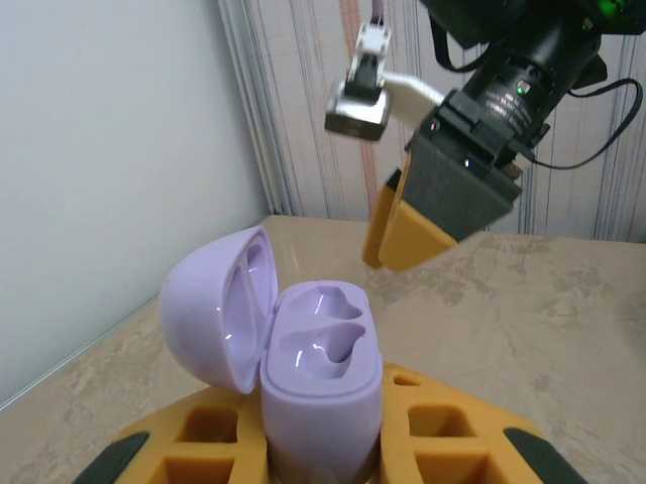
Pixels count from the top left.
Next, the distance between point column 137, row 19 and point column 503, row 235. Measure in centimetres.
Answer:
74.3cm.
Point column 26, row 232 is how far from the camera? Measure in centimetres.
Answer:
58.5cm.
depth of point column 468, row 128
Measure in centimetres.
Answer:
20.5cm.
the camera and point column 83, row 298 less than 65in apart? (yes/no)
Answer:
Yes.
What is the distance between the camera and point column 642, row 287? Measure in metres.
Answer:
0.491m.
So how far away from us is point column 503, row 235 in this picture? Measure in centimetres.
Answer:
66.3cm.
